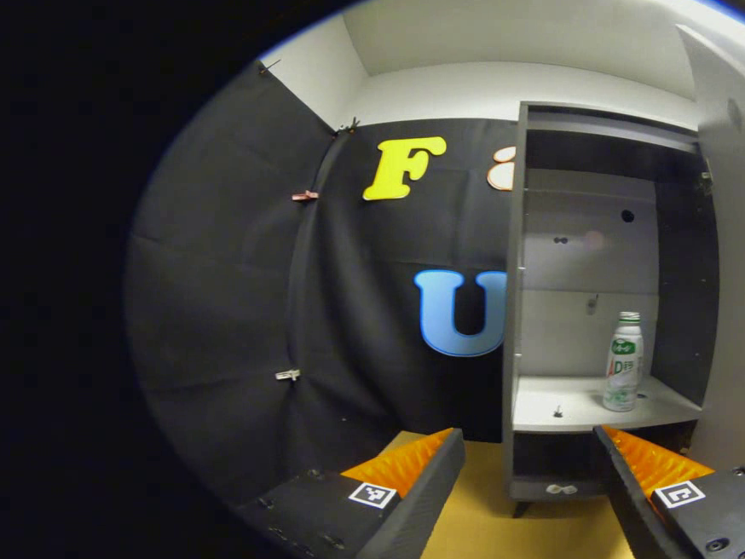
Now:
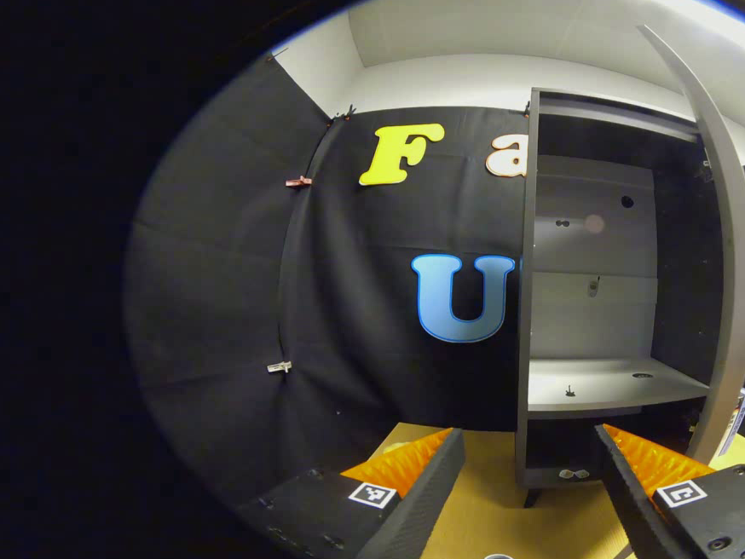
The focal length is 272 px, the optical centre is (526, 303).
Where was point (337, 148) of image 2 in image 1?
[342, 162]
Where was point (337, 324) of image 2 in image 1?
[343, 336]
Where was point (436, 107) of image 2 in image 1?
[438, 120]
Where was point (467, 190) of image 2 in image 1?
[469, 205]
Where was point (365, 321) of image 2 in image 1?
[369, 334]
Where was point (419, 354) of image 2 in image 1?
[422, 366]
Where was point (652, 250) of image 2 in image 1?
[658, 266]
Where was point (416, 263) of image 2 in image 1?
[419, 278]
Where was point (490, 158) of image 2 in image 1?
[492, 172]
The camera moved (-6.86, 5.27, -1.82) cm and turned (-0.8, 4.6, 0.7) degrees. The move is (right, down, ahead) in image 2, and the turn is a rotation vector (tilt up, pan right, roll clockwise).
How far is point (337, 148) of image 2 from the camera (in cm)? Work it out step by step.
Match in image 1: (342, 162)
Lens distortion: too large to triangulate
Estimated depth: about 76.3 cm
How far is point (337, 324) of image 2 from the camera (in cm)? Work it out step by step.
Match in image 1: (343, 336)
Lens distortion: too large to triangulate
Estimated depth: about 82.0 cm
